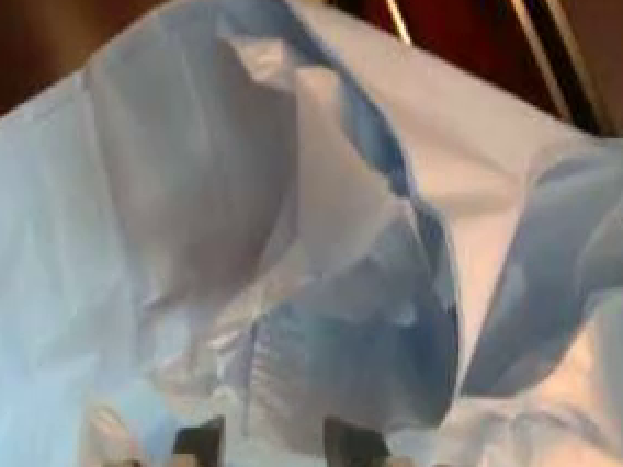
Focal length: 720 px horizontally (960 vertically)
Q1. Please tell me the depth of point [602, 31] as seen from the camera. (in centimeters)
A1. 35.6

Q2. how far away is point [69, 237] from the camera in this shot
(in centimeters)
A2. 33.6

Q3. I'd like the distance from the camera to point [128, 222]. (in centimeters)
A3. 32.5

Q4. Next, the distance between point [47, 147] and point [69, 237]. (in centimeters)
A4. 3.7

